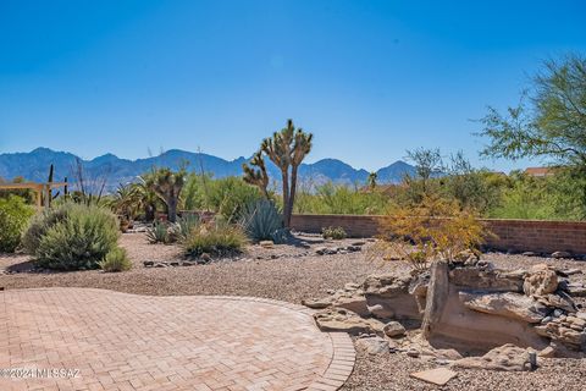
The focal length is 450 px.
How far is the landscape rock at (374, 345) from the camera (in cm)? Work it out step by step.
Edges: (357, 346), (389, 344)
Physical span: about 32.3 cm
Span in the image = sqrt((389 - 357)^2 + (346 - 344)^2) = 32 px
Depth = focal length * physical span / span in the image = 450 * 32.3 / 32 = 454.2 cm
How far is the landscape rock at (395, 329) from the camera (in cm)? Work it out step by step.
Edges: (383, 329), (405, 329)
Physical span: about 26.4 cm
Span in the image = 405 - 383 = 22 px
Depth = focal length * physical span / span in the image = 450 * 26.4 / 22 = 540.0 cm
